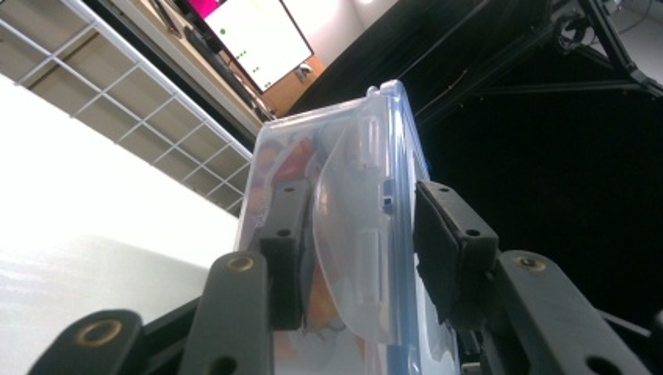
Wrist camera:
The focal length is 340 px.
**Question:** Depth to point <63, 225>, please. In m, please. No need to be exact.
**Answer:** 0.14 m.

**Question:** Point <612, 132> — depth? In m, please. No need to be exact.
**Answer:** 1.26 m.

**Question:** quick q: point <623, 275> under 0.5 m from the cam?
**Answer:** No.

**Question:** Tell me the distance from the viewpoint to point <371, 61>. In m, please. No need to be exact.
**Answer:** 1.88 m.

